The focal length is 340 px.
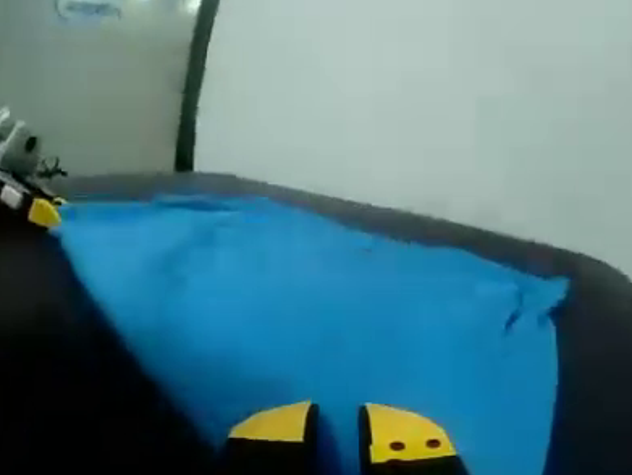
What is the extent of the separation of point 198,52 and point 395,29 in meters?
0.74

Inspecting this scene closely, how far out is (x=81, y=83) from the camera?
77.2cm

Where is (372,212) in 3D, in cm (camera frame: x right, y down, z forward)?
(10.3, -4.6, 61.4)

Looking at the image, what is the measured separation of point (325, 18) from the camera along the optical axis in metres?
0.73

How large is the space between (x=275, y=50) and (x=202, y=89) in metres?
0.35

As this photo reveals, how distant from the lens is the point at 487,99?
550 millimetres

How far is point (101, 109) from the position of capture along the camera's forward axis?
0.86 metres

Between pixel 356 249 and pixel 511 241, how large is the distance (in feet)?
1.12

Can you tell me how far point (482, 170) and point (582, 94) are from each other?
0.26m

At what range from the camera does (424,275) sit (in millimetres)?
251

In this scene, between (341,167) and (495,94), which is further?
(341,167)

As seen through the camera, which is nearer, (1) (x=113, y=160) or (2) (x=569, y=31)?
(2) (x=569, y=31)

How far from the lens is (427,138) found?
63.8 cm

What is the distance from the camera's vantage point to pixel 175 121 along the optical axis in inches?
43.16

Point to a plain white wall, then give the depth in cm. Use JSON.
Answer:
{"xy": [524, 55], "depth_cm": 48.5}

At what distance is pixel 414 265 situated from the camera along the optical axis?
0.27 m

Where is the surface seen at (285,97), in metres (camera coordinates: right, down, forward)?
(-0.085, -0.368, 0.843)

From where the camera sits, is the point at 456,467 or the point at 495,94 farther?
the point at 495,94

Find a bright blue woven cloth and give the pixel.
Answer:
(312, 330)
